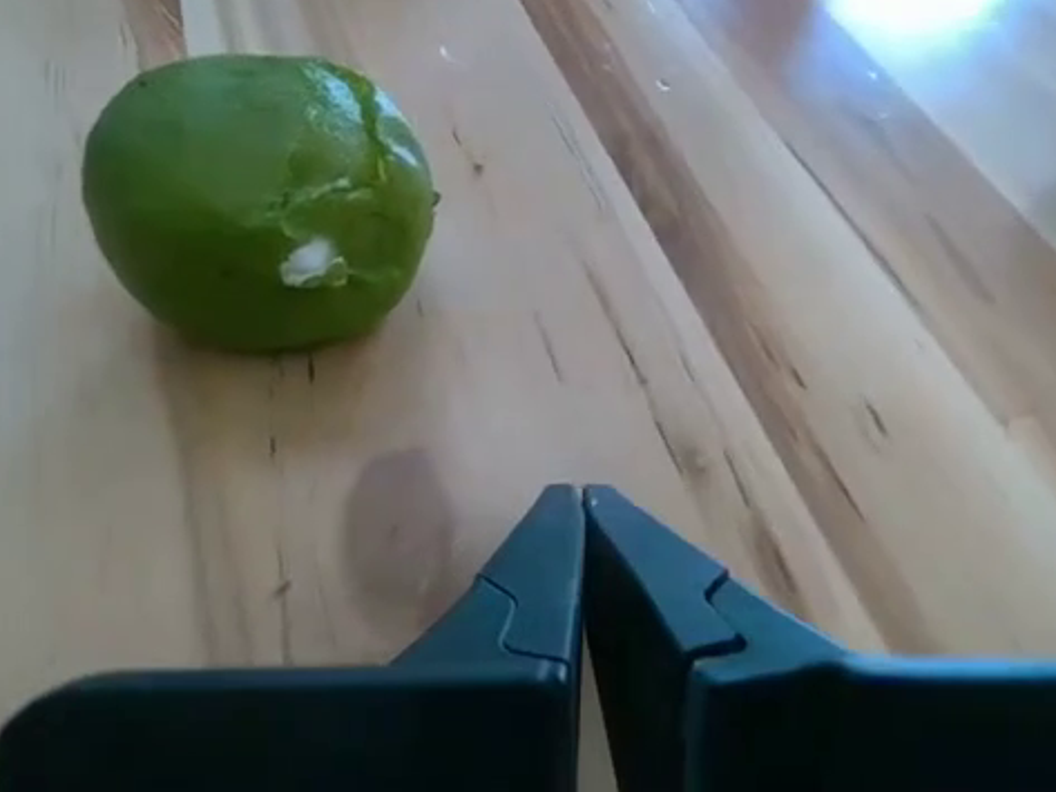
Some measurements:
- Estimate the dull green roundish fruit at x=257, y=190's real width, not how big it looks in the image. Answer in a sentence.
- To grasp the dull green roundish fruit at x=257, y=190, the gripper must open about 5.3 centimetres.
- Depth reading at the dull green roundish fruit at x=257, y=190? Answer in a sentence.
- The dull green roundish fruit at x=257, y=190 sits 10.6 centimetres from the camera.
